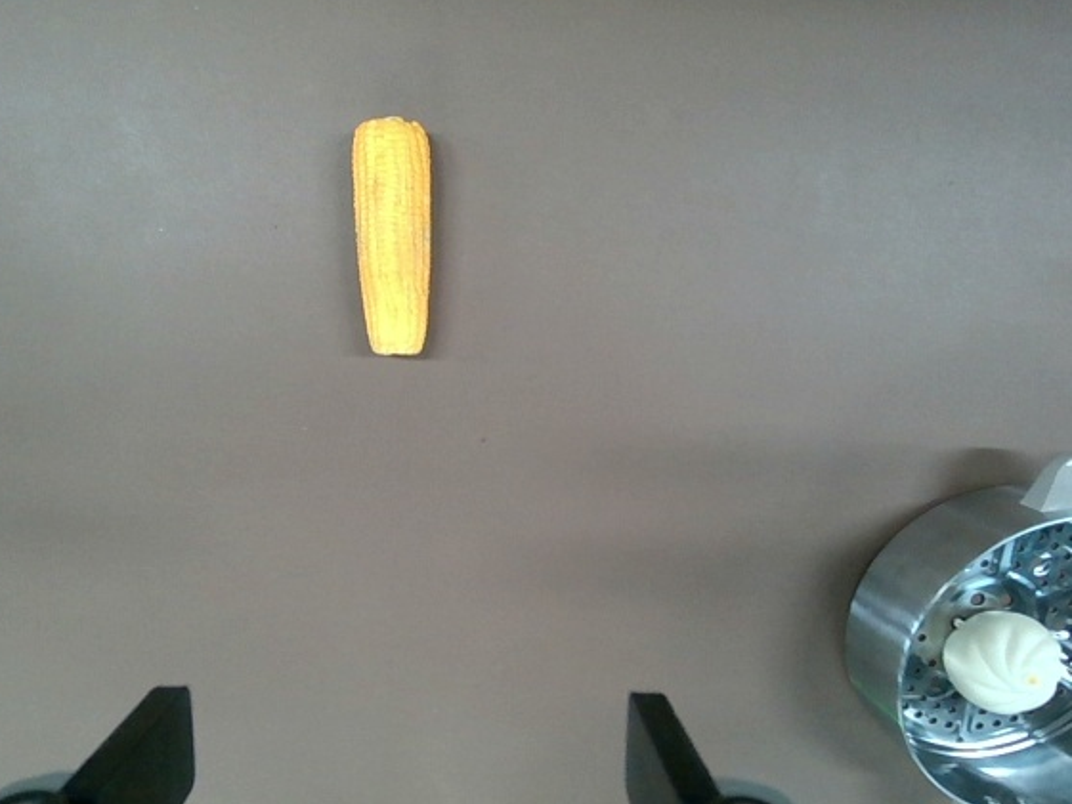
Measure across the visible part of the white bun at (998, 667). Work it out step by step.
True span ≈ 7.9 cm
Edges: (979, 707), (1025, 615)
Span in the image = sqrt((1025 - 979)^2 + (707 - 615)^2) = 103 px
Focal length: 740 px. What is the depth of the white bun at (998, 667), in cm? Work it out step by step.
Distance = focal length * true span / span in the image = 740 * 7.9 / 103 = 56.8 cm
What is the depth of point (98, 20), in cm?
49.4
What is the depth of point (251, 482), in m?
0.565
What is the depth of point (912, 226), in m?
0.526
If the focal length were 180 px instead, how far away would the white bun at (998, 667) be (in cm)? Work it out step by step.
Distance = focal length * true span / span in the image = 180 * 7.9 / 103 = 13.8 cm
